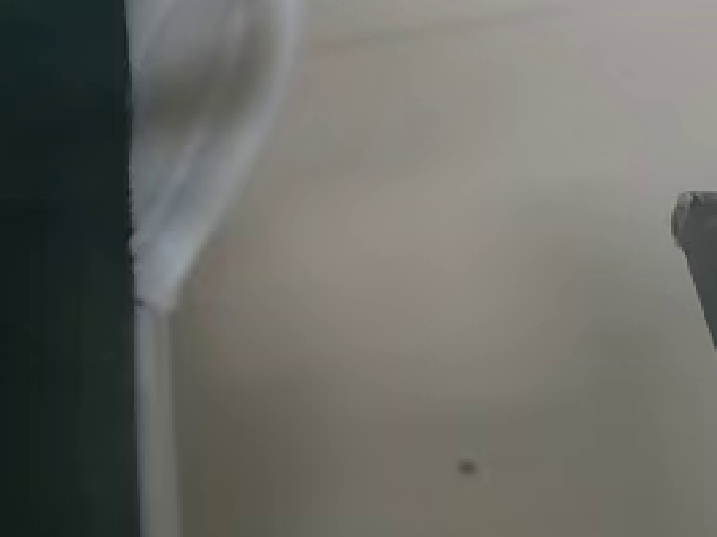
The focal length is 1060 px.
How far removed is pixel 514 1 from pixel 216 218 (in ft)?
0.228

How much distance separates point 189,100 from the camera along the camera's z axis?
0.374 ft

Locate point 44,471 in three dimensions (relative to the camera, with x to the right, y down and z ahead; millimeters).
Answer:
(-29, 19, 97)

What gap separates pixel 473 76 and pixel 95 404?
0.075 metres

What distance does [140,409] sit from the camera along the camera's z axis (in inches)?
4.18

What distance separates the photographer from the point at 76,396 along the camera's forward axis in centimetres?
10.1

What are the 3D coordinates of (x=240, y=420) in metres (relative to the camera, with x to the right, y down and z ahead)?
(-0.013, 0.016, 0.113)

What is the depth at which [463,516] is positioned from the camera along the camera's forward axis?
112mm

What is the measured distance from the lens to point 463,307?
12.6cm

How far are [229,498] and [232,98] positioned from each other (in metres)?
0.042

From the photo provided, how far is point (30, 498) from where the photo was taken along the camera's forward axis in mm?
95

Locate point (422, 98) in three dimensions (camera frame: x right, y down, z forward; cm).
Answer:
(0.9, -2.3, 14.5)

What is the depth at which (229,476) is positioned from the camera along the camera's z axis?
0.109m

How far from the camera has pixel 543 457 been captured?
0.381 ft

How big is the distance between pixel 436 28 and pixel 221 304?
6.0 cm

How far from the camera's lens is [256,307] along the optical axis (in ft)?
0.395
